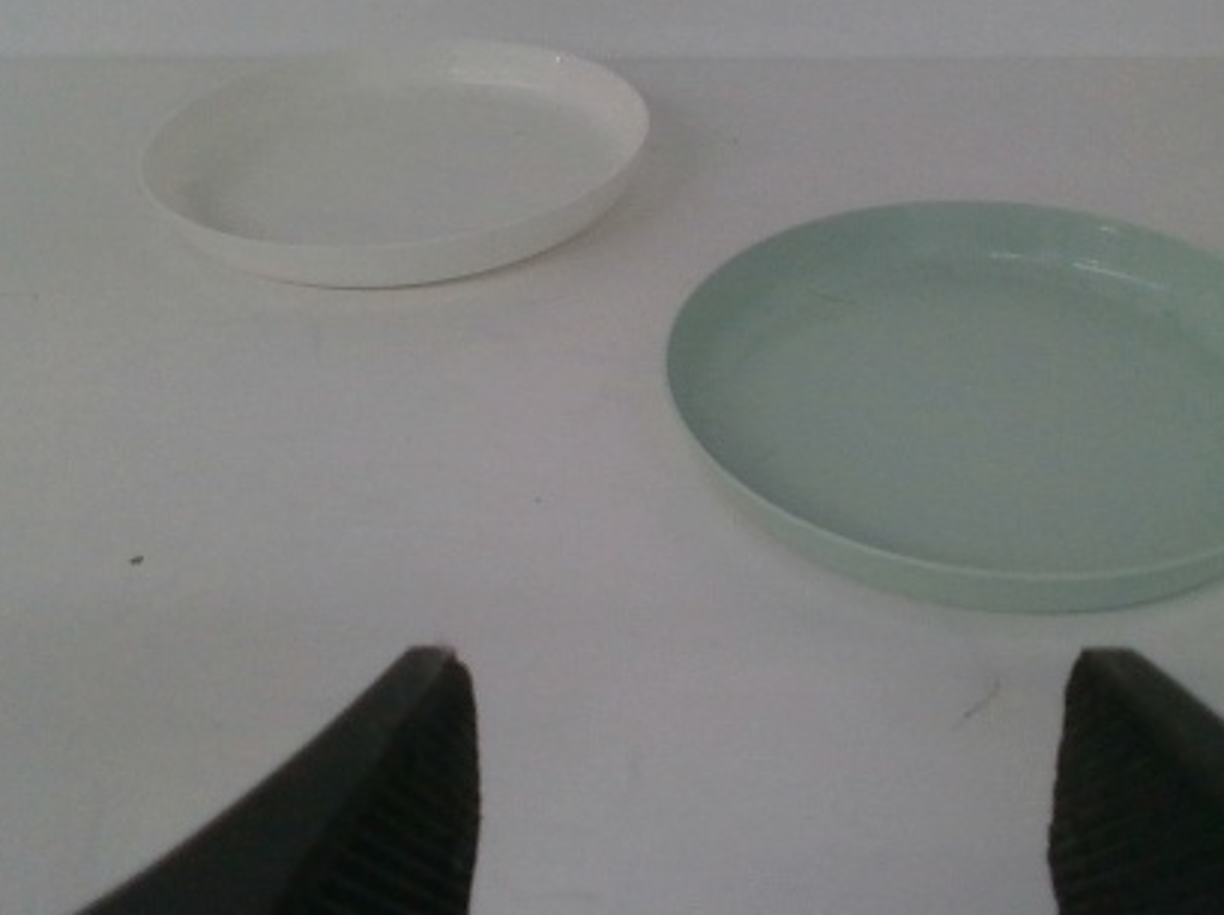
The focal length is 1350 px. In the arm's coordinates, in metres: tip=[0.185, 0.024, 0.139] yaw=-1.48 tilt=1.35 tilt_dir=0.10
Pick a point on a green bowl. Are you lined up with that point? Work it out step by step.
Green bowl: at (1007, 399)
Going straight down, the gripper lands: below the picture
Gap right in the picture ≈ 0.078 m
Gap up in the picture ≈ 0.251 m
Picture right, in the arm's axes = (cos(yaw), sin(yaw)) = (cos(-1.48), sin(-1.48)) = (0.091, -0.996)
Picture up, in the arm's axes = (-sin(yaw), cos(yaw)) = (0.996, 0.091)
Move = gap right × picture right + gap up × picture up = 0.078 × (0.091, -0.996) + 0.251 × (0.996, 0.091) = (0.257, -0.055) m
New position = tip + move = (0.185, 0.024) + (0.257, -0.055) = (0.442, -0.031) m
Length of the move = √(0.257² + (-0.055)²) = 0.263 m
Lined up (within 0.02 m)? 0.263 ≥ 0.02, so no
